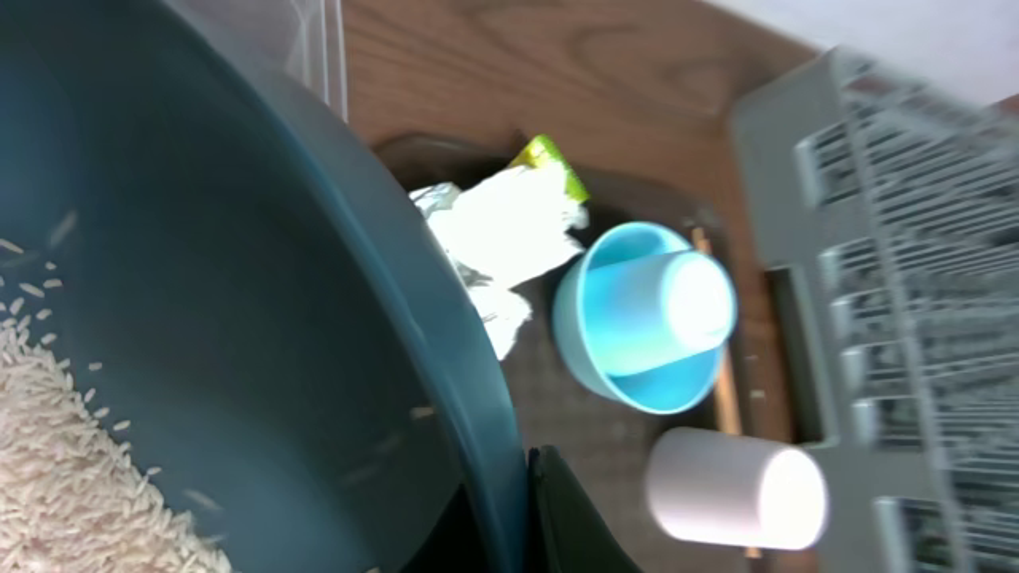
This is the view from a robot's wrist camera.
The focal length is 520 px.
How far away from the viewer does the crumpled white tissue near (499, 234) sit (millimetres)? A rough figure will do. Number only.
283
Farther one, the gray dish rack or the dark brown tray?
gray dish rack
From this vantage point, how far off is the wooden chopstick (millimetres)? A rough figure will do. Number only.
397
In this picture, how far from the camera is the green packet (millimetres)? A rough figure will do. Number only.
323
